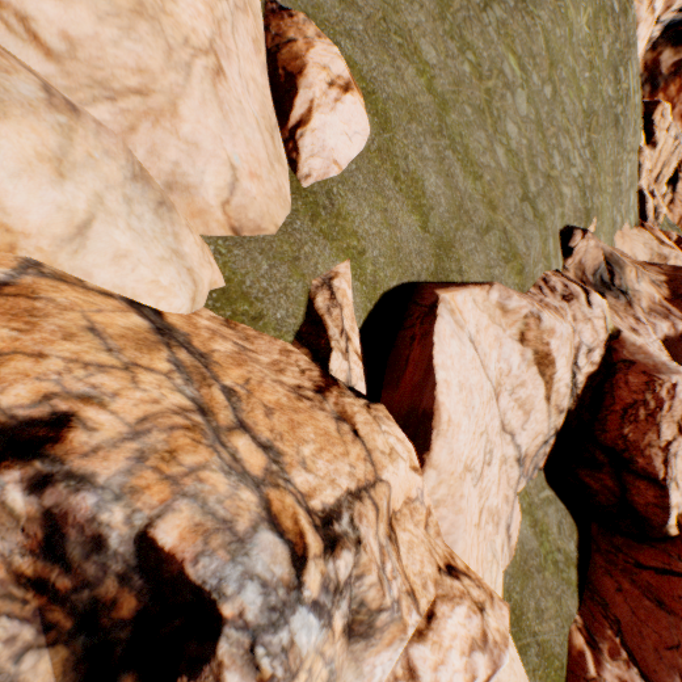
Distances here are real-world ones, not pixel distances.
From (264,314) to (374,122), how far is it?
6.04 meters

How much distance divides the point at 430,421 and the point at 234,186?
17.2ft

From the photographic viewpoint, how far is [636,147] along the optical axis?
2859cm

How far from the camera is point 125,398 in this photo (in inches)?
127

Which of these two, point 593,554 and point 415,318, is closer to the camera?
point 415,318

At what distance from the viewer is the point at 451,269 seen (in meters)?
10.8

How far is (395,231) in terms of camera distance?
32.1 feet

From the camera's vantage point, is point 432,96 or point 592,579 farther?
point 592,579

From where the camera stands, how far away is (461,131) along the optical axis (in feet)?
41.3

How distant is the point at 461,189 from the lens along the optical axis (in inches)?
467

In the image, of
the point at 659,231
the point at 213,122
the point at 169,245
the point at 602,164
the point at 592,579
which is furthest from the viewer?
the point at 659,231

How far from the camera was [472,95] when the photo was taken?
13629mm

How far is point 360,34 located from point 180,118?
22.7 ft

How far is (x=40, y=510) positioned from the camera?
2.54m

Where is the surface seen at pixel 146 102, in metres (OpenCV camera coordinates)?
(-2.65, -3.23, 6.07)

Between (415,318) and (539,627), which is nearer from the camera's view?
(415,318)

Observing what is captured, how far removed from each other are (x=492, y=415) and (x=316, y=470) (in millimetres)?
7246

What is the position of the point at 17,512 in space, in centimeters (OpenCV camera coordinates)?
(-194, 103, 252)

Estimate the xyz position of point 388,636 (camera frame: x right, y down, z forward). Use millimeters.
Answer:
(437, 2703, 3641)

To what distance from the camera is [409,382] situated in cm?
826

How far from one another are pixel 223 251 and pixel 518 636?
38.9ft

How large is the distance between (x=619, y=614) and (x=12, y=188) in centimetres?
1695

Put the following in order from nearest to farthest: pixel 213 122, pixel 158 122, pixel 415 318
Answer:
pixel 158 122 → pixel 213 122 → pixel 415 318
